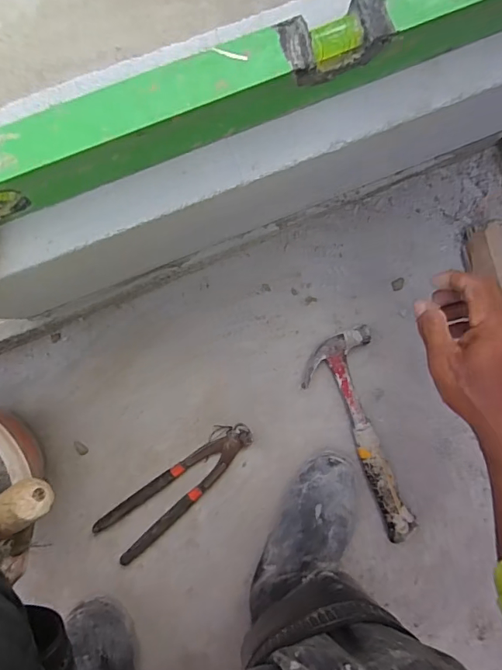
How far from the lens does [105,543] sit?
0.552m

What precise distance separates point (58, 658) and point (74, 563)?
0.210 meters

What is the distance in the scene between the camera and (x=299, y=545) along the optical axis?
0.500 meters

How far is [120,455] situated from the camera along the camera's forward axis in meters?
0.554

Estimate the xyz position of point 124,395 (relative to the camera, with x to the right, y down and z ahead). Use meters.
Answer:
(-0.153, 0.076, 0.554)

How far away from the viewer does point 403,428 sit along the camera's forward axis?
0.585 metres

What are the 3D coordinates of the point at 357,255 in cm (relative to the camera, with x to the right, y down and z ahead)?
(13.5, -9.8, 56.7)

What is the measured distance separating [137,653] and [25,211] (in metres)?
0.544

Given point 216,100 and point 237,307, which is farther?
point 237,307

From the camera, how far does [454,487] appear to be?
583mm

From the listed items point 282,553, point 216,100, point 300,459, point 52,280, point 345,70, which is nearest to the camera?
point 216,100

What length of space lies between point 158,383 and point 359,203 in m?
0.334

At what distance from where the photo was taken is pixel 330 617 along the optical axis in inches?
10.69

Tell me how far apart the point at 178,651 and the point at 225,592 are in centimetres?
9.6

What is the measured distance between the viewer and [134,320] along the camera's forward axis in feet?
1.788

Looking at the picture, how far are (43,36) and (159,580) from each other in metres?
0.651

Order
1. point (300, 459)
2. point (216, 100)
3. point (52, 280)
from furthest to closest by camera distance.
point (300, 459) → point (52, 280) → point (216, 100)

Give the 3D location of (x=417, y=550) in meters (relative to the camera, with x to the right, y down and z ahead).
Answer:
(0.223, 0.288, 0.568)

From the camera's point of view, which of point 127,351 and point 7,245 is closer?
point 7,245

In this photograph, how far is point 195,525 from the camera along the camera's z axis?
0.559 meters

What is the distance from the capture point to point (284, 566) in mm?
485

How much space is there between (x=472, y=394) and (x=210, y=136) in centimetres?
26.3

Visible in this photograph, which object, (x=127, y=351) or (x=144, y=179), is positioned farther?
(x=127, y=351)
